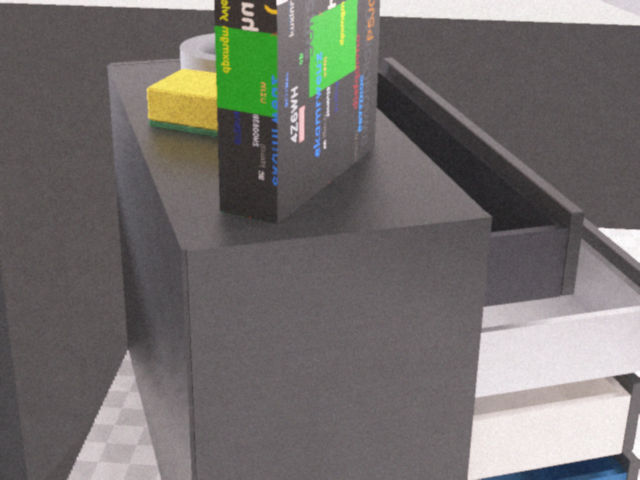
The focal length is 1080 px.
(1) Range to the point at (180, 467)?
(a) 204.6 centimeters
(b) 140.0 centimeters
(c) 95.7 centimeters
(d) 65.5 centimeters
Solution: c
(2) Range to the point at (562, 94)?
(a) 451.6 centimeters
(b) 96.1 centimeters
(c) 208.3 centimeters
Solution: a
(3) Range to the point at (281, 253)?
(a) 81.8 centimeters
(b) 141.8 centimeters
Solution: a
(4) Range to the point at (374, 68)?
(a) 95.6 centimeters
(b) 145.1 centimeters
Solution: a
